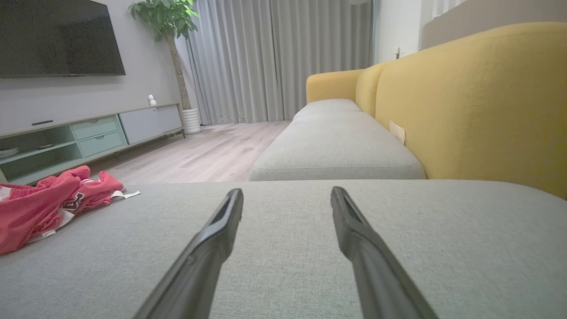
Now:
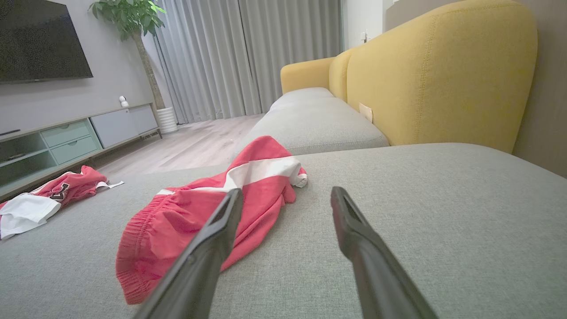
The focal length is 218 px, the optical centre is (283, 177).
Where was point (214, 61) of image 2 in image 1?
[241, 66]
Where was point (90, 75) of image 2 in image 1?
[123, 73]
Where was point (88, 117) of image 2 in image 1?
[117, 113]
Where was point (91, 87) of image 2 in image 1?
[123, 84]
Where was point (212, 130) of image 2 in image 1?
[234, 133]
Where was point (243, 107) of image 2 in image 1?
[266, 113]
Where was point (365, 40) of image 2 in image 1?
[397, 55]
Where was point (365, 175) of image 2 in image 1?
[409, 221]
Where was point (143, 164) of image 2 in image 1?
[164, 163]
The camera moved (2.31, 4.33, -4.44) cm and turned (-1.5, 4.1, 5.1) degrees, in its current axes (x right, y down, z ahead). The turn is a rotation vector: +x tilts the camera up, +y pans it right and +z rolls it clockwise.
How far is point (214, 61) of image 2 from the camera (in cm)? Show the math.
Match in image 1: (241, 66)
Lens distortion: small
Corrected for the turn = (241, 66) rotated by (1.5, -4.1, -5.1) degrees = (214, 62)
Parallax in y = 62 - 61 = 1 px, too small to triangulate
Estimated depth ≈ 366.2 cm
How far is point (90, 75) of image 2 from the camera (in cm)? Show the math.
Match in image 1: (123, 73)
Lens distortion: too large to triangulate
Estimated depth ≈ 239.2 cm
